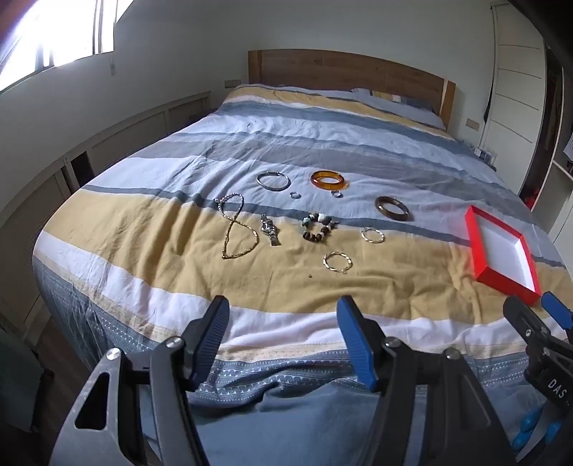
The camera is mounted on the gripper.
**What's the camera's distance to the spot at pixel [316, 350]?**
It's roughly 206 millimetres from the lens.

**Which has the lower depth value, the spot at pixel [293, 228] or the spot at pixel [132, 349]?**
The spot at pixel [132, 349] is in front.

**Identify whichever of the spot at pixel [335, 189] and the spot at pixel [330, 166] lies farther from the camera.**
I'd go with the spot at pixel [330, 166].

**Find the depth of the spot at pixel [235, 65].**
I'd estimate 1530 millimetres.

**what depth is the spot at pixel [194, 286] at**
The camera is 268 millimetres from the spot at pixel [194, 286].

